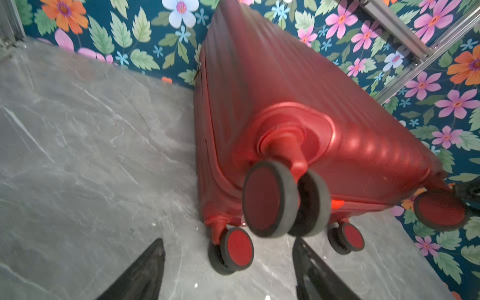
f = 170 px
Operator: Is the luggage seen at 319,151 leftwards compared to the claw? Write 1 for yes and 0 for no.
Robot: 0
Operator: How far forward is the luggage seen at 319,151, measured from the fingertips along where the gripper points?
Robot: Approx. 8.4 centimetres.
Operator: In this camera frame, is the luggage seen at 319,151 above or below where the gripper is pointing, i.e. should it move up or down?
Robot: Should be up.
